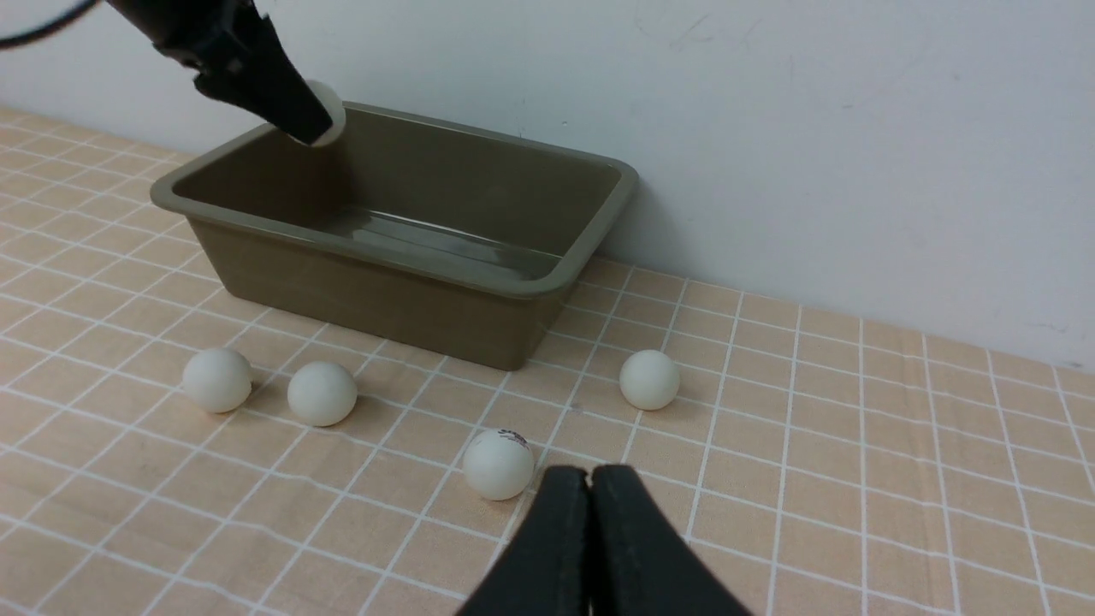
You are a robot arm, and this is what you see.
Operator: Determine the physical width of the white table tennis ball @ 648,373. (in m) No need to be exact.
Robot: That'd be about 0.04 m.
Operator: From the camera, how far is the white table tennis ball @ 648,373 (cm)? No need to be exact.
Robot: The white table tennis ball @ 648,373 sits about 51 cm away.
